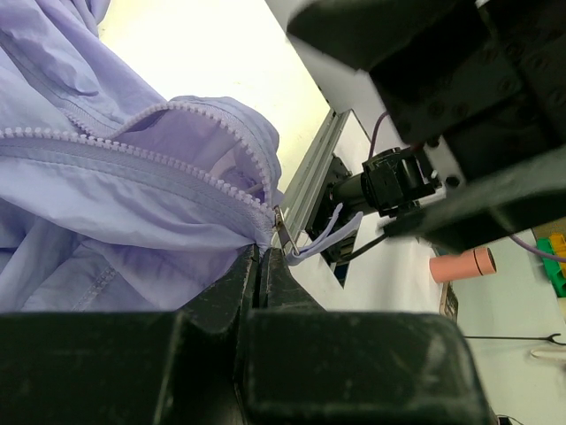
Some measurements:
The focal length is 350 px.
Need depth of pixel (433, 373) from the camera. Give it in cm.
3.1 cm

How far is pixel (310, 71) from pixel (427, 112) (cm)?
58.8 cm

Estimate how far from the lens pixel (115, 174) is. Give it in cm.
16.9 cm

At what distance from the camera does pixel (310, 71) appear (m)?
0.691 m

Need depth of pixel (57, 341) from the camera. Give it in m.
0.033 m

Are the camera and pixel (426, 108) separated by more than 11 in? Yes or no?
No

